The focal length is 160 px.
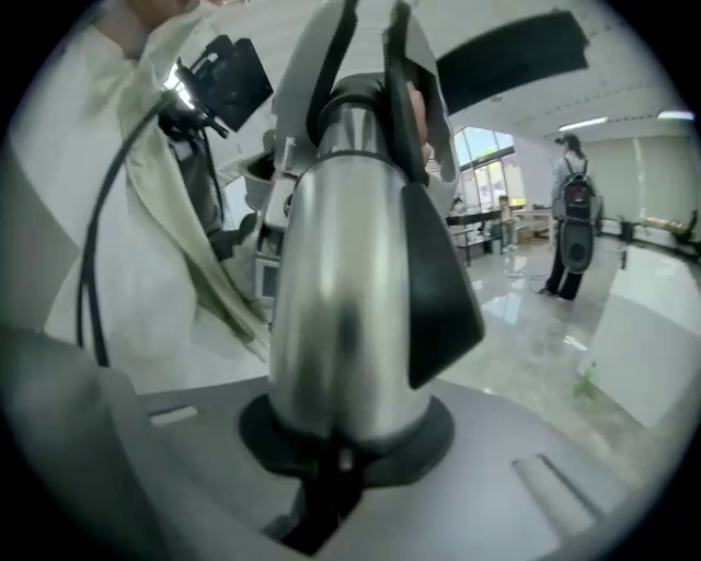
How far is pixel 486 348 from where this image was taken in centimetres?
99.2

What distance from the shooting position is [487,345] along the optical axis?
1014 millimetres

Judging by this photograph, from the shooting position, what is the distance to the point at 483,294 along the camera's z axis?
5.454 ft

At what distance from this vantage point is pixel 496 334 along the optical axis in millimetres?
1072

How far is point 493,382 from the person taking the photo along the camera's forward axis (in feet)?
2.42

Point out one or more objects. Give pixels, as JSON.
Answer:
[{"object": "silver wand", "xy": [345, 284]}]

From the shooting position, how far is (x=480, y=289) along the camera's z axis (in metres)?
1.76

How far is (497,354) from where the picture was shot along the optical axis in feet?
2.97

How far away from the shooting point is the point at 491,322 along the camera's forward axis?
1.22 metres
